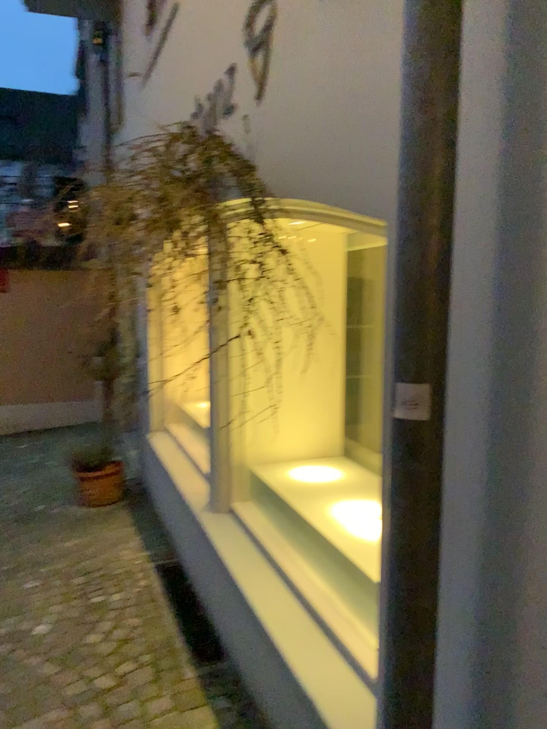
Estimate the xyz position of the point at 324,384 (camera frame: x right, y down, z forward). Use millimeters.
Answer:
(234, 91, 2760)

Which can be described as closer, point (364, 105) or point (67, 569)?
point (364, 105)

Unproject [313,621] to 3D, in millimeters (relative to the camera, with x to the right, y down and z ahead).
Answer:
(119, 767, 1818)

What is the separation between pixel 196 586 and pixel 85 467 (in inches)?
78.0

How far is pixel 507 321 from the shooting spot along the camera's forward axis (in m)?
0.88

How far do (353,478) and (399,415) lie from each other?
1.65m

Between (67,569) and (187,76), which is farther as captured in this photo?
(67,569)

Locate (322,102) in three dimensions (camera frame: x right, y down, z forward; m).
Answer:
(0.12, -0.64, 1.47)

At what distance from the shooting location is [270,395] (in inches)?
107

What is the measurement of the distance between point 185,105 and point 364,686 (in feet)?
7.96

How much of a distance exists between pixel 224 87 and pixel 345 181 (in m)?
1.11

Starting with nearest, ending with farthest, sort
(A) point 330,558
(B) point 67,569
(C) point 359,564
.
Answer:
(C) point 359,564
(A) point 330,558
(B) point 67,569

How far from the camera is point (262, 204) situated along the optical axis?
1.80 meters

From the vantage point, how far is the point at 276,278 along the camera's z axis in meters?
2.00

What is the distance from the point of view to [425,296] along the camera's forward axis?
2.71 feet

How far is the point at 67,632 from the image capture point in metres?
2.69

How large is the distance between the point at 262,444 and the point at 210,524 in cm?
42

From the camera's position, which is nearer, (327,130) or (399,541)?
(399,541)

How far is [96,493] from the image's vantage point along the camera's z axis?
4.41 m

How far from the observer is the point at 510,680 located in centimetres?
89

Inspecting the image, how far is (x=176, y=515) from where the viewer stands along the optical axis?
3221 millimetres

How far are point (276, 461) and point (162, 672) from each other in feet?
3.21

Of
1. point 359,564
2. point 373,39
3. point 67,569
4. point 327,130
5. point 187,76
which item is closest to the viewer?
point 373,39
